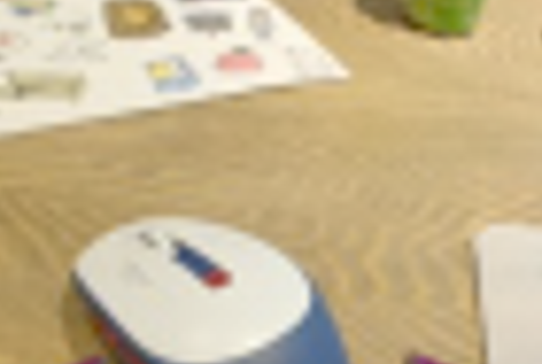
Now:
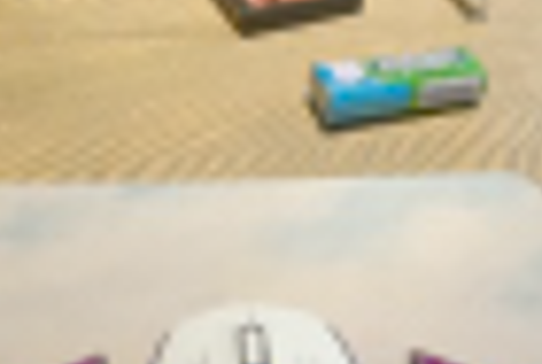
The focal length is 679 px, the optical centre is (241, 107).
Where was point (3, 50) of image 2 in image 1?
[432, 88]
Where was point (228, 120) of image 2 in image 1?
out of view
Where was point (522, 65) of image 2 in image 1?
out of view
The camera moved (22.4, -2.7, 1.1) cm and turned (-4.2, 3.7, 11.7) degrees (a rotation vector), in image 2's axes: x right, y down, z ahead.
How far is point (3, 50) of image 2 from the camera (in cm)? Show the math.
Match in image 1: (432, 88)
Lens distortion: too large to triangulate
Estimated depth ≈ 38.8 cm
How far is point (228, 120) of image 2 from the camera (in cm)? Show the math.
Match in image 1: out of view, so can't triangulate
Estimated depth ≈ 33.0 cm
